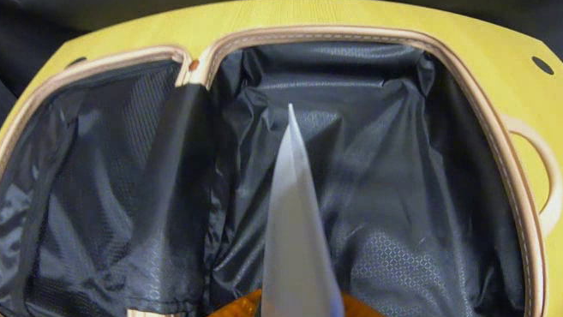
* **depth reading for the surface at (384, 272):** 16 cm
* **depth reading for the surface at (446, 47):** 19 cm
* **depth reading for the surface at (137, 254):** 12 cm
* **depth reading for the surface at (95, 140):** 20 cm
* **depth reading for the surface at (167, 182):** 14 cm
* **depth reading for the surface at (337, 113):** 22 cm
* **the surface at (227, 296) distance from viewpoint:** 15 cm
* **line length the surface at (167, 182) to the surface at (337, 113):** 15 cm
